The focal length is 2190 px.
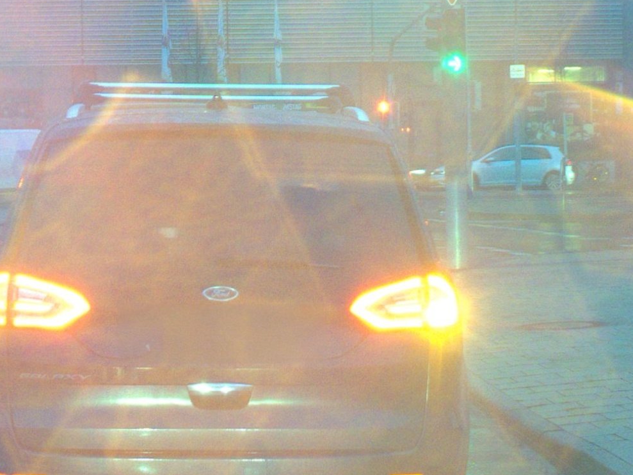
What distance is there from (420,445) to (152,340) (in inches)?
37.8

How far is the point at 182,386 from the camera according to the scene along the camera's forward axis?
7150mm

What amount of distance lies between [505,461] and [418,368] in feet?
1.37

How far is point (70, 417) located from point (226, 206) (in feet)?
2.78

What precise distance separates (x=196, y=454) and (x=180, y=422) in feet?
0.37

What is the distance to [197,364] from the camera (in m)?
7.11

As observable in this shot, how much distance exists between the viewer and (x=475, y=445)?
23.6 feet

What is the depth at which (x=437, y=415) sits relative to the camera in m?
7.25

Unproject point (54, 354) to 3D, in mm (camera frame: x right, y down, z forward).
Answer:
(-855, 381, 7159)

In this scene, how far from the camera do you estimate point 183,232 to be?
7.15 metres

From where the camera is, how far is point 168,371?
7.11m

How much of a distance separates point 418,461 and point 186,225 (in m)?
1.09

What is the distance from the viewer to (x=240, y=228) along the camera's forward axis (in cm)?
719

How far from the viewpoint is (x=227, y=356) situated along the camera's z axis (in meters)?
7.11

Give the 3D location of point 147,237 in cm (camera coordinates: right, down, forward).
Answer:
(-56, 0, 722)

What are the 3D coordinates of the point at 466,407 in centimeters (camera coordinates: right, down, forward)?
(49, 55, 723)

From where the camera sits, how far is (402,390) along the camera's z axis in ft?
23.7

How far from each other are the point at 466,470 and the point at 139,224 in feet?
4.37
